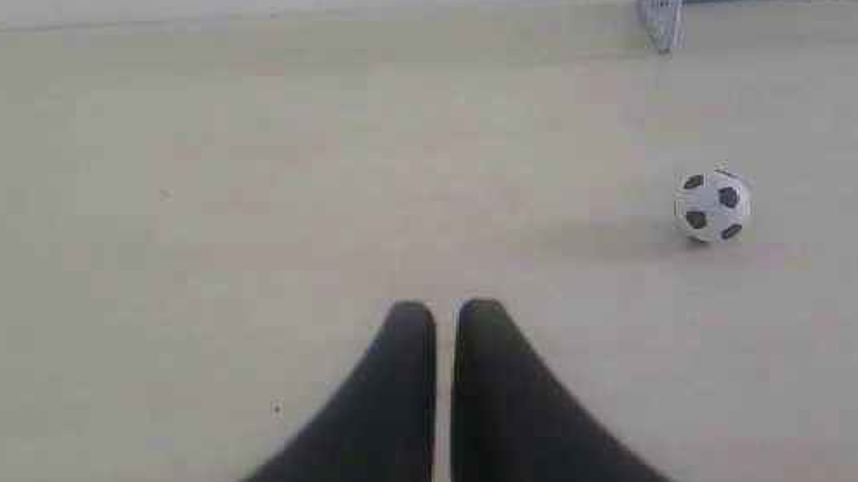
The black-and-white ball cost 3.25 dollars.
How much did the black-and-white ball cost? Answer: It cost 3.25 dollars.
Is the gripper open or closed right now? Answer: It looks nearly closed, with only a narrow gap between its two dark fingers.
how far forward must the claw go to be level with the ball near (709, 203)
Use cm. Leave out the unit. Answer: 26.9
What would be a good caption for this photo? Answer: A robot gripper over a pale surface with a small soccer ball off to the right.
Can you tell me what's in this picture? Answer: A black-and-white ball patterned like a soccer ball rests on a pale, plain surface, with two dark gripper fingers reaching in from the bottom and part of a grey object at the top edge.
